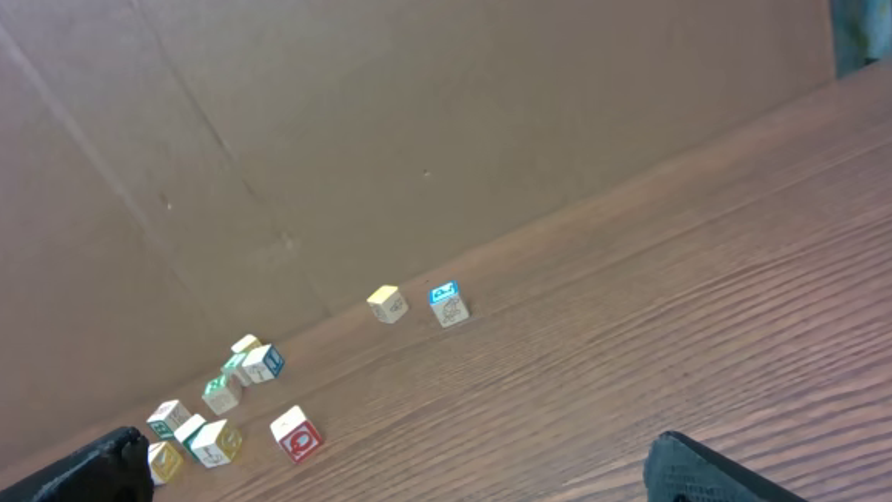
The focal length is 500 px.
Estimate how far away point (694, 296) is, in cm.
37.4
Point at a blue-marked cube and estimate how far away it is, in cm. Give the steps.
Location: (262, 367)
Endpoints: (249, 377), (277, 350)
Size in the image = √((277 − 249)² + (377 − 350)²) = 39 px
Actual size ≈ 4.3 cm
Depth = focal length × actual size / size in the image = 500 × 4.3 / 39 = 55.1 cm
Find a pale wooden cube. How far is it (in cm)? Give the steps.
Location: (217, 442)
Endpoints: (202, 428), (232, 458)
Size in the image = √((232 − 202)² + (458 − 428)²) = 42 px
Actual size ≈ 4.0 cm
Depth = focal length × actual size / size in the image = 500 × 4.0 / 42 = 47.6 cm
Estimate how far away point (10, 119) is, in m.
0.554
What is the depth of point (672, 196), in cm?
51.4
